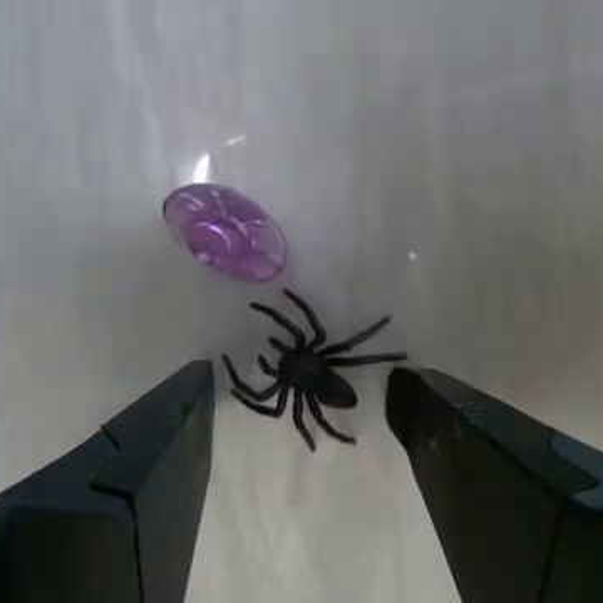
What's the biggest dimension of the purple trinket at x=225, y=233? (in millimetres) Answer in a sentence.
The span of the purple trinket at x=225, y=233 along its longest direction is 24 millimetres.
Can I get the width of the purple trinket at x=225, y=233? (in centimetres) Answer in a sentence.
The purple trinket at x=225, y=233 has a width of 1.4 centimetres.
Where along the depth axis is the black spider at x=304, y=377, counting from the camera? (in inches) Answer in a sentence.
The black spider at x=304, y=377 has a depth from the camera of 4.1 inches.
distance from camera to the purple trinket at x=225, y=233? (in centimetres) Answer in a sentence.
In camera coordinates, the purple trinket at x=225, y=233 has a depth of 9.8 centimetres.
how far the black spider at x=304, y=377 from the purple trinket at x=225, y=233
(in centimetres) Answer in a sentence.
The straight-line distance between the black spider at x=304, y=377 and the purple trinket at x=225, y=233 is 3.1 centimetres.
